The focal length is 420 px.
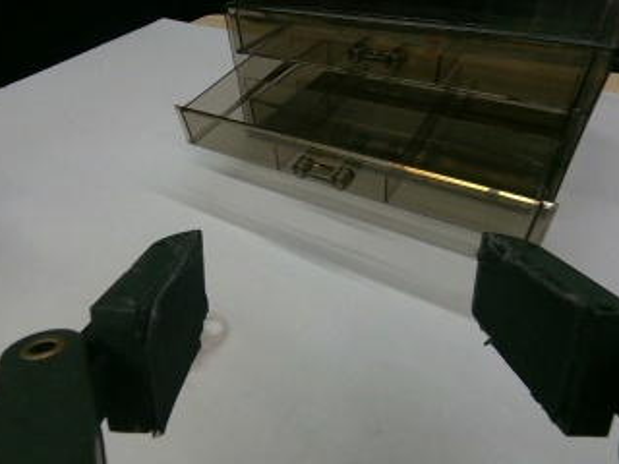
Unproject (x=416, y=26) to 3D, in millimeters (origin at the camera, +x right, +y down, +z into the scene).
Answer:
(59, -114, 232)

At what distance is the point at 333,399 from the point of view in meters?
0.192

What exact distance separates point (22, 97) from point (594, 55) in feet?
1.697

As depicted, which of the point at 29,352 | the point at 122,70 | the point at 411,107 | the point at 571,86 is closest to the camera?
the point at 29,352

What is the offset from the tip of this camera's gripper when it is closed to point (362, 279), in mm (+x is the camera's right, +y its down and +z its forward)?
(23, 21, 128)

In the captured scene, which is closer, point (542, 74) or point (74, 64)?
point (542, 74)

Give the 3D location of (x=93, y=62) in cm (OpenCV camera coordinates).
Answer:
(-26.5, -20.8, 51.0)

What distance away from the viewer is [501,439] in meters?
0.175

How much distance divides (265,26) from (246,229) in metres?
0.138

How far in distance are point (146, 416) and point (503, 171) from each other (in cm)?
24.1

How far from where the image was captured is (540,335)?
0.072 metres

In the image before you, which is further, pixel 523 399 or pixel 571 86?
pixel 571 86

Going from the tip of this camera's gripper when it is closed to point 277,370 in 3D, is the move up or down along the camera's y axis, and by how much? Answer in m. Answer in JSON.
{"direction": "down", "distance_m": 0.061}

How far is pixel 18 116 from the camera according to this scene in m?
0.418

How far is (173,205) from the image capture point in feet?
0.983

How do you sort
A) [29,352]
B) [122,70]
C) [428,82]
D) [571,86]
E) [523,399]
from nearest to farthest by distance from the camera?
[29,352]
[523,399]
[571,86]
[428,82]
[122,70]

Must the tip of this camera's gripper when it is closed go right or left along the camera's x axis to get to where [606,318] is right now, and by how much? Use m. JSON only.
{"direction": "right", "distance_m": 0.037}

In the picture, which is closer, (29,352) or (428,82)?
(29,352)

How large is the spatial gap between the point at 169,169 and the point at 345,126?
14.5cm

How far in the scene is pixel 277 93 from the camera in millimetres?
310

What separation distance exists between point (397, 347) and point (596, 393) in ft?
0.481

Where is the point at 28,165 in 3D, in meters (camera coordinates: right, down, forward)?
(-0.240, -0.057, 0.352)

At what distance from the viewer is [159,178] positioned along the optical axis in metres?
0.324

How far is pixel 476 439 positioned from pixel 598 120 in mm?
293

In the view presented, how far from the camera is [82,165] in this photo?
0.346m

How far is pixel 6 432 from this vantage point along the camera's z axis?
48 mm

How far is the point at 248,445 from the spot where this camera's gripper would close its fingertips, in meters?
0.113
